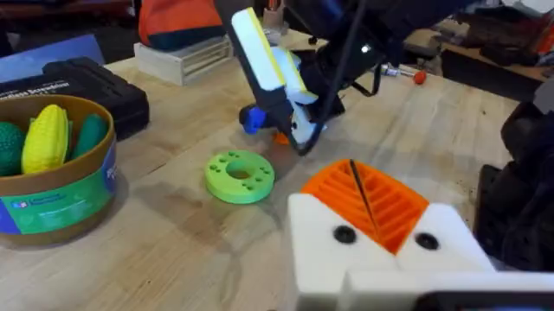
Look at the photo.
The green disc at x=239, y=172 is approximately 8 cm in width.
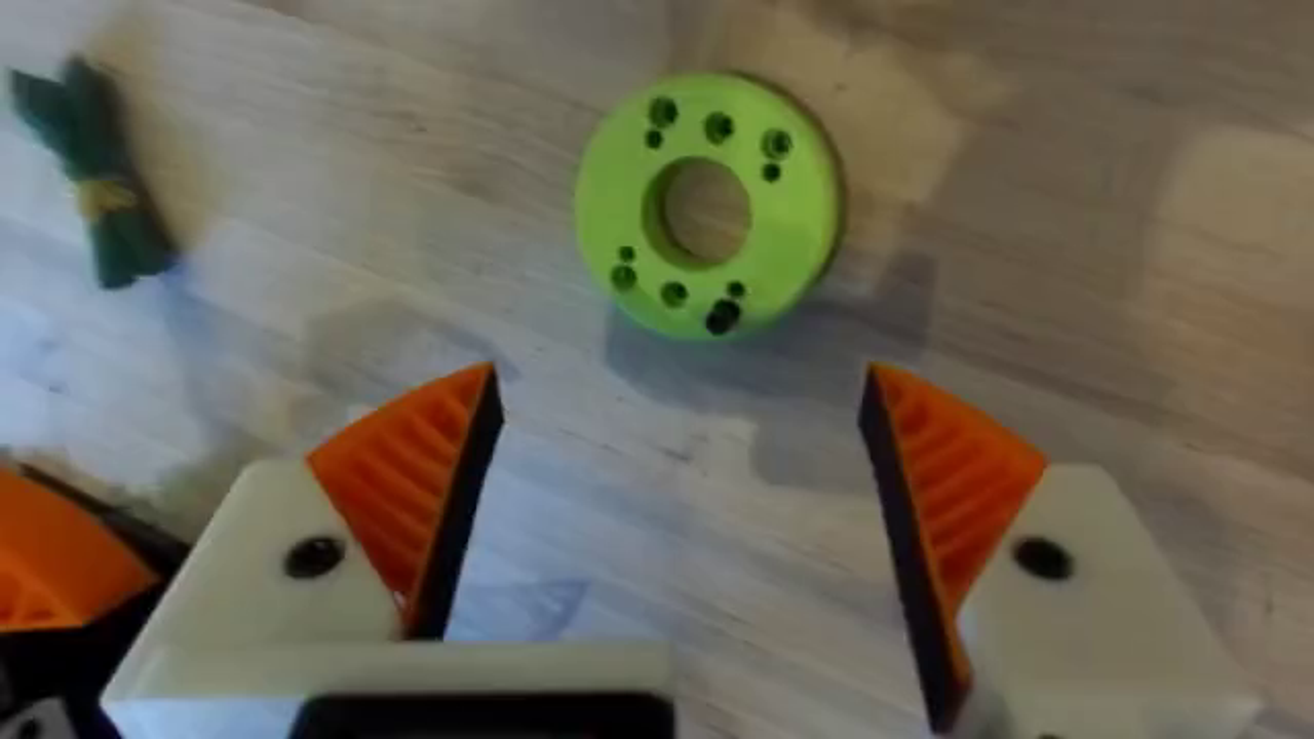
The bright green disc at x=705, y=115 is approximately 9 cm in width.
